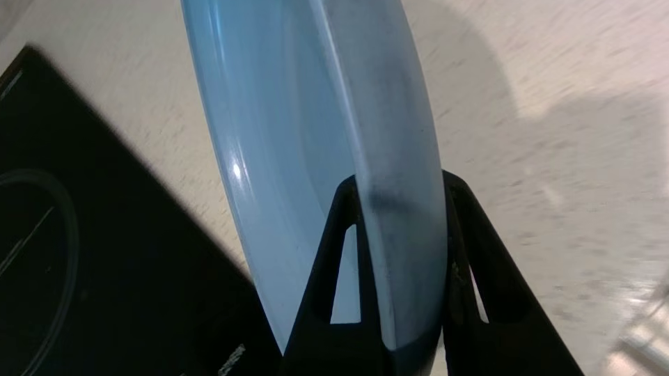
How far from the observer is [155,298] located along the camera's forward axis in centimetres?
29.6

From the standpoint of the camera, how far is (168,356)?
277mm

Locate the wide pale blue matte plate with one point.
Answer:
(306,119)

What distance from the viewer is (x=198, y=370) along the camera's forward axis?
10.50 inches

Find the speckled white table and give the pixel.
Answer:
(579, 85)

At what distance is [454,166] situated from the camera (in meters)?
0.244
